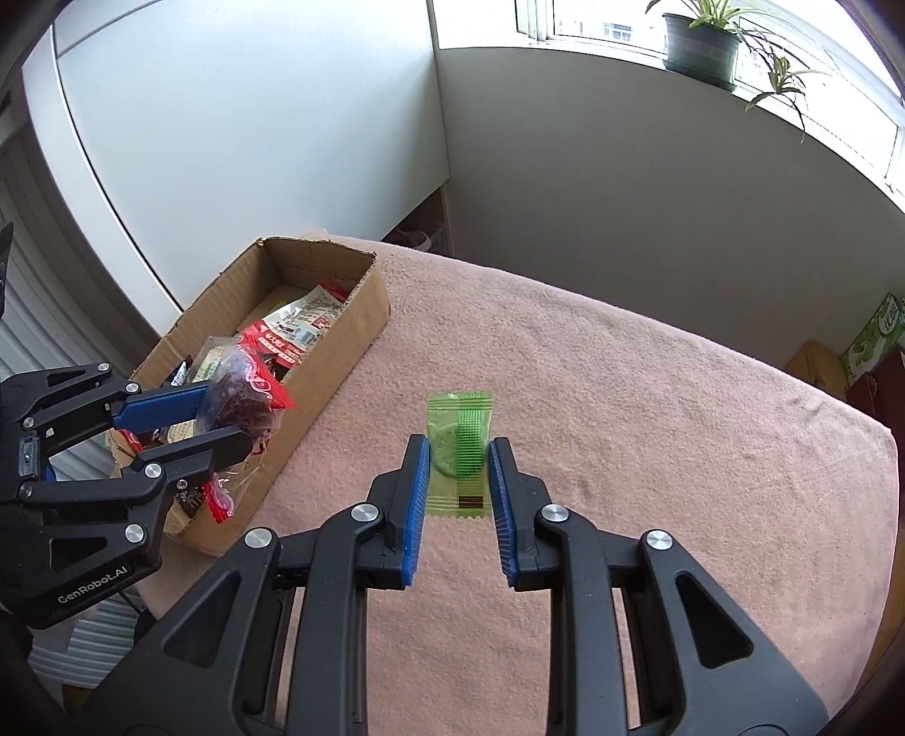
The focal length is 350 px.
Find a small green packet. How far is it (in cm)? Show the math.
Position in the image: (457, 418)
Edges: (458, 517), (459, 393)
Size in the image = √((459 - 458)² + (517 - 393)²) = 124 px
Physical size ≈ 4.6 cm
Depth = focal length · physical size / size in the image = 350 · 4.6 / 124 = 13.0 cm
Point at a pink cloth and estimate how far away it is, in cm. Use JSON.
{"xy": [645, 425], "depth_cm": 22.0}
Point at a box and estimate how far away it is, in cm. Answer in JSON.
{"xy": [278, 269], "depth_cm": 34.0}
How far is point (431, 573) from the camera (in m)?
0.178
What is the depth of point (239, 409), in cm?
12.4
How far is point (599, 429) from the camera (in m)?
0.223
